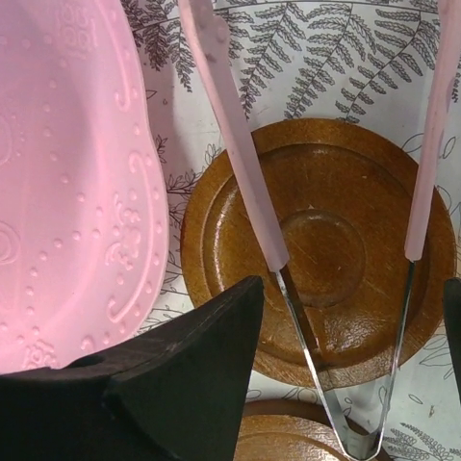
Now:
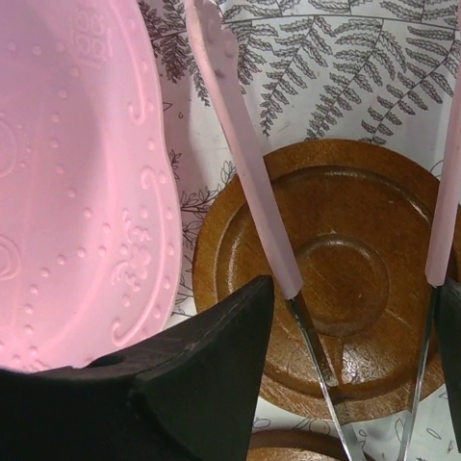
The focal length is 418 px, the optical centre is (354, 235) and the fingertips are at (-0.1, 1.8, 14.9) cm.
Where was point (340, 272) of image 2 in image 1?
[319, 246]
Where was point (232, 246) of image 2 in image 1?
[217, 224]
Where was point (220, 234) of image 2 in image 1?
[205, 212]
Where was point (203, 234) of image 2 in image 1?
[189, 212]
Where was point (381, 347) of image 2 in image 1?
[360, 317]
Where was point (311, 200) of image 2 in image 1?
[289, 177]
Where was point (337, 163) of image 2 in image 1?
[312, 141]
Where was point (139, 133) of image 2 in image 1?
[125, 119]
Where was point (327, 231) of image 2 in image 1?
[305, 206]
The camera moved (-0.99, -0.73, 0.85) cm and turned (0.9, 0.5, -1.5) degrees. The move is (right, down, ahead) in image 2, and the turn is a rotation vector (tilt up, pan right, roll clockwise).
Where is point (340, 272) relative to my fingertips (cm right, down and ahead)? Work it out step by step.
Same point in image 1: (319, 246)
Lens distortion: small
With the camera's turn undone = (319, 246) rotated by (-0.9, -0.5, 1.5) degrees = (315, 252)
Disparity in x = 315 - 340 = -25 px
Pixels from centre = 315 - 354 = -39 px
Depth = (focal length * move right - pixels from centre * move ahead) / disparity = (418 * (-0.99) - (-39) * 0.85) / (-25) = (-413.82 - (-33.15)) / (-25) = -380.67 / (-25) = 15.2 cm
Right of the camera = (x - centre x) * depth / focal length = (340 - 354) * 15.2 / 418 = -0.5 cm
Down from the camera = (y - centre y) * depth / focal length = (272 - 235) * 15.2 / 418 = 1.3 cm
From the fingertips = (right, down, depth) - fingertips = (-0.5, 1.3, 15.2) - (-0.1, 1.8, 14.9) = (-0.4, -0.5, 0.3) cm
Would the fingertips close on that exact spot? maybe
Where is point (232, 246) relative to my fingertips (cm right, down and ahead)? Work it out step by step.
Same point in image 1: (217, 224)
Lens distortion: small
With the camera's turn undone = (217, 224) rotated by (-0.9, -0.5, 1.5) degrees = (213, 227)
Disparity in x = 213 - 232 = -19 px
Pixels from centre = 213 - 354 = -141 px
Depth = (focal length * move right - pixels from centre * move ahead) / disparity = (418 * (-0.99) - (-141) * 0.85) / (-19) = (-413.82 - (-119.85)) / (-19) = -293.97 / (-19) = 15.5 cm
Right of the camera = (x - centre x) * depth / focal length = (232 - 354) * 15.5 / 418 = -4.5 cm
Down from the camera = (y - centre y) * depth / focal length = (246 - 235) * 15.5 / 418 = 0.4 cm
From the fingertips = (right, down, depth) - fingertips = (-4.5, 0.4, 15.5) - (-0.1, 1.8, 14.9) = (-4.4, -1.4, 0.6) cm
Would the fingertips close on that exact spot? maybe
